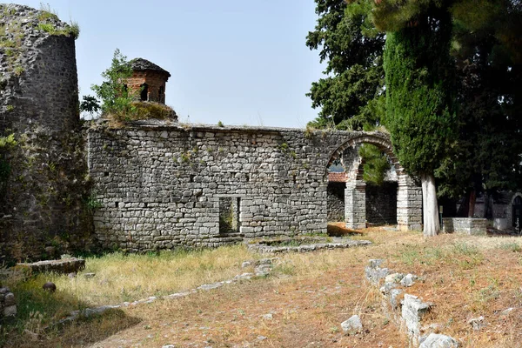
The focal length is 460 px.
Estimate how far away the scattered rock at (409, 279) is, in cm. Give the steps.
Endpoints: (412, 274), (404, 286)
Actual size ≈ 21.6 cm
Apparent size = √((412 - 404)² + (286 - 274)²) = 14 px
Depth = focal length × actual size / apparent size = 460 × 21.6 / 14 = 709.7 cm
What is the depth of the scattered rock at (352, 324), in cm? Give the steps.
Endpoints: (340, 324), (362, 324)
Actual size ≈ 29.0 cm
Apparent size = 362 - 340 = 22 px
Depth = focal length × actual size / apparent size = 460 × 29.0 / 22 = 606.4 cm
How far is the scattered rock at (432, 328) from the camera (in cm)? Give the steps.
Endpoints: (420, 328), (442, 327)
Actual size ≈ 24.1 cm
Apparent size = √((442 - 420)² + (328 - 327)²) = 22 px
Depth = focal length × actual size / apparent size = 460 × 24.1 / 22 = 503.9 cm
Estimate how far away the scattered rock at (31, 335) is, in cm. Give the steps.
Endpoints: (23, 331), (40, 337)
Actual size ≈ 26.6 cm
Apparent size = √((40 - 23)² + (337 - 331)²) = 18 px
Depth = focal length × actual size / apparent size = 460 × 26.6 / 18 = 679.8 cm
